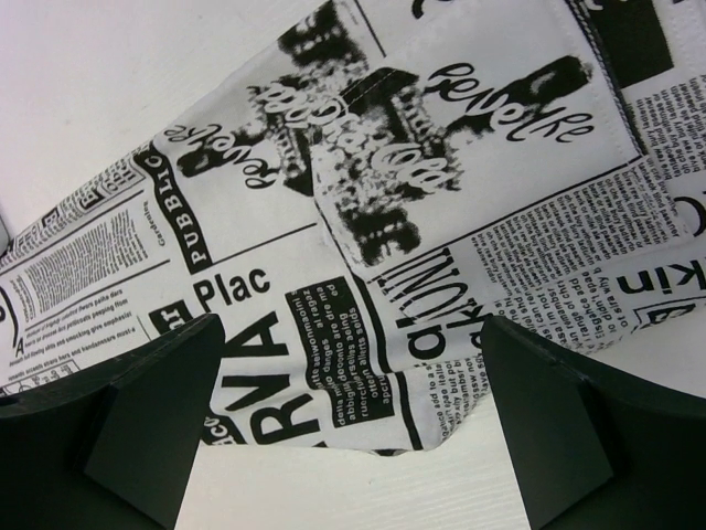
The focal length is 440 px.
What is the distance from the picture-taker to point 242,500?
29.9cm

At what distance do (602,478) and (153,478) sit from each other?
0.093 metres

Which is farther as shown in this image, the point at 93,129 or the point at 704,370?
the point at 93,129

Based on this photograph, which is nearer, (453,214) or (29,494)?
(29,494)

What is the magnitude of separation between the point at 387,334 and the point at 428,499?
0.349ft

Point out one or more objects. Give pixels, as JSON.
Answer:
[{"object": "printed cloth", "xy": [364, 221]}]

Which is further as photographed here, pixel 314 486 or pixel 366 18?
pixel 314 486

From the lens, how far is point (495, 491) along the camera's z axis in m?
0.242

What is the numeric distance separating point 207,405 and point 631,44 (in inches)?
8.90

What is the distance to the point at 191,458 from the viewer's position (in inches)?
4.82

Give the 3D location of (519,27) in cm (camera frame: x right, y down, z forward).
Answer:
(8.0, -11.0, 20.1)

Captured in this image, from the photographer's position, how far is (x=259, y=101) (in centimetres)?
24.7

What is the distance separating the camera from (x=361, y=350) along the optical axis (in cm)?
24.2

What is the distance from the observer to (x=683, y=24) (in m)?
0.186

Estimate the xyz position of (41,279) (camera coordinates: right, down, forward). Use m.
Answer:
(-0.217, 0.012, 0.303)

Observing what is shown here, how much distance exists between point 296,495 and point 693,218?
0.272m

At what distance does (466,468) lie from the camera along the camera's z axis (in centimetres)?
24.5

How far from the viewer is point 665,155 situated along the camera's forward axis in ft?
0.627
